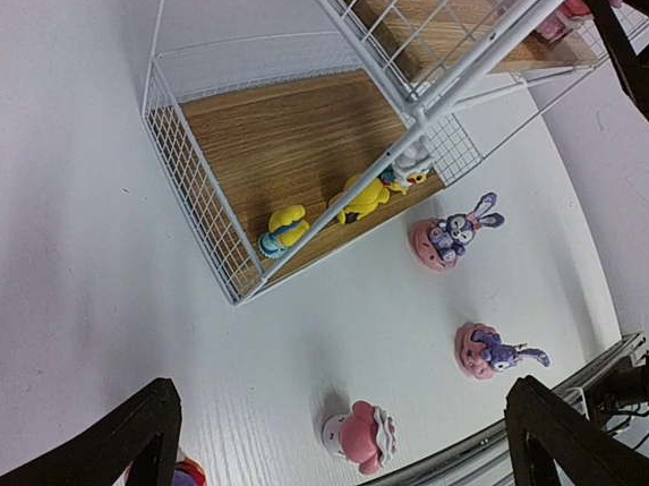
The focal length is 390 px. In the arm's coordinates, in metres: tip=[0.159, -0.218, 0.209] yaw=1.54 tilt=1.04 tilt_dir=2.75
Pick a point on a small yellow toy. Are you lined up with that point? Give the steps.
Small yellow toy: pixel (285, 226)
Going straight down, the gripper lands at: (198, 394)
Error right in the image ≈ 0.038 m
Error up in the image ≈ 0.125 m
Image right, in the arm's axes = (cos(yaw), sin(yaw)) = (cos(1.54), sin(1.54)) = (0.031, 1.000)
Image up, in the arm's axes = (-sin(yaw), cos(yaw)) = (-1.000, 0.031)
Move = error right * image right + error up * image up = 0.038 * (0.031, 1.000) + 0.125 * (-1.000, 0.031) = (-0.124, 0.042) m
Target = tip + move = (0.159, -0.218) + (-0.124, 0.042) = (0.035, -0.176) m
Distance to move = sqrt((-0.124)^2 + 0.042^2) = 0.131 m
Lined up (within 0.02 m)? 0.131 >= 0.02, so no
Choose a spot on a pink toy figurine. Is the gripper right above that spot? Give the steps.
Pink toy figurine: pixel (361, 435)
Going straight down, the gripper lands at: (198, 394)
Error right in the image ≈ 0.110 m
Error up in the image ≈ -0.026 m
Image right, in the arm's axes = (cos(yaw), sin(yaw)) = (cos(1.54), sin(1.54)) = (0.031, 1.000)
Image up, in the arm's axes = (-sin(yaw), cos(yaw)) = (-1.000, 0.031)
Move = error right * image right + error up * image up = 0.110 * (0.031, 1.000) + (-0.026) * (-1.000, 0.031) = (0.029, 0.109) m
Target = tip + move = (0.159, -0.218) + (0.029, 0.109) = (0.188, -0.109) m
Distance to move = sqrt(0.029^2 + 0.109^2) = 0.113 m
Lined up (within 0.02 m)? 0.113 >= 0.02, so no
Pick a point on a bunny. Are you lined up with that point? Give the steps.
Bunny: pixel (454, 231)
Going straight down, the gripper lands at: (198, 394)
Error right in the image ≈ 0.236 m
Error up in the image ≈ 0.173 m
Image right, in the arm's axes = (cos(yaw), sin(yaw)) = (cos(1.54), sin(1.54)) = (0.031, 1.000)
Image up, in the arm's axes = (-sin(yaw), cos(yaw)) = (-1.000, 0.031)
Move = error right * image right + error up * image up = 0.236 * (0.031, 1.000) + 0.173 * (-1.000, 0.031) = (-0.166, 0.241) m
Target = tip + move = (0.159, -0.218) + (-0.166, 0.241) = (-0.007, 0.023) m
Distance to move = sqrt((-0.166)^2 + 0.241^2) = 0.293 m
Lined up (within 0.02 m)? 0.293 >= 0.02, so no
